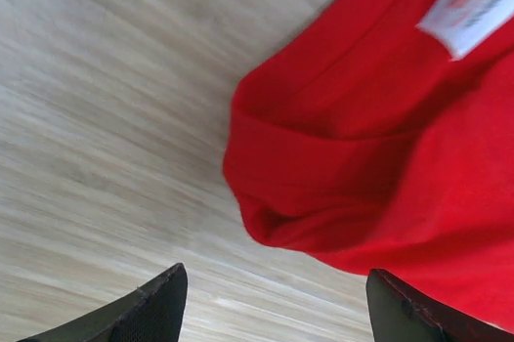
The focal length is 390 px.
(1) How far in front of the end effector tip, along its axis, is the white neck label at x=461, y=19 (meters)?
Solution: 0.046 m
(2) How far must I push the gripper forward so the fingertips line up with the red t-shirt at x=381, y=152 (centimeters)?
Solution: 3.7 cm
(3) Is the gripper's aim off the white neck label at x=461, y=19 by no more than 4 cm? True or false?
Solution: False
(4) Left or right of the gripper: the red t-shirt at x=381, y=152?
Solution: Right
